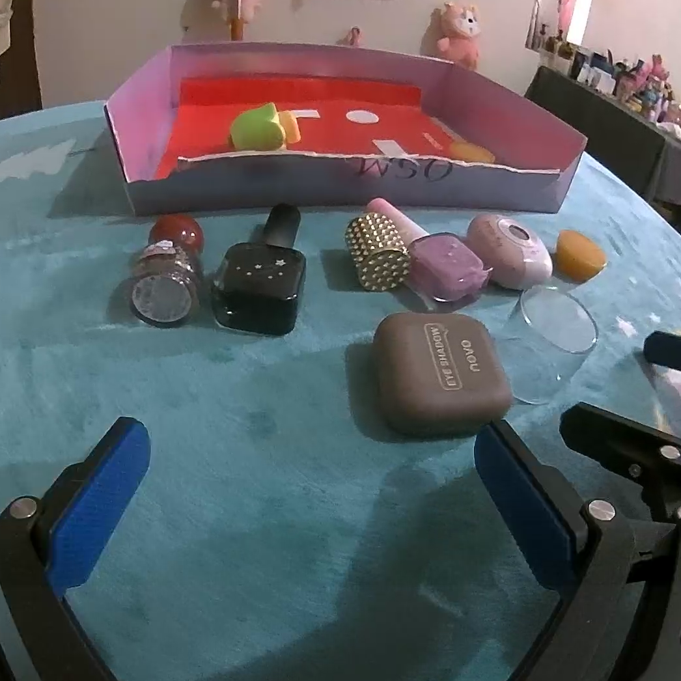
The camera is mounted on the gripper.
Which side border of the image, left or right, has more space between it and the orange round soap?
Answer: Left
If a tool must reach the orange round soap from the side facing the purple nail polish bottle at [444, 267], is that left or right, from the camera's view?
Answer: Left
